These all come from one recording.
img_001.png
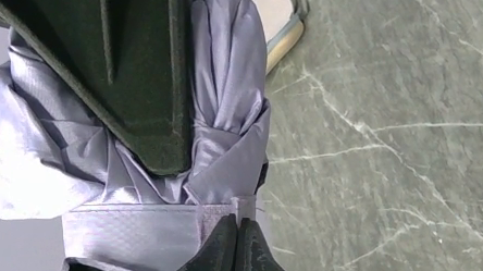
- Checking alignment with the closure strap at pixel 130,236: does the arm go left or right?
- left
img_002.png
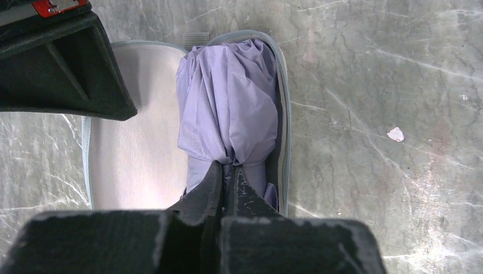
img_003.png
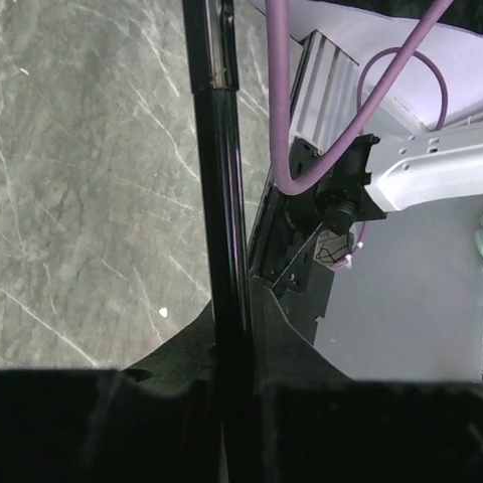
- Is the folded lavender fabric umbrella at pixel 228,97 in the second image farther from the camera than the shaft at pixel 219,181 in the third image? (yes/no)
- yes
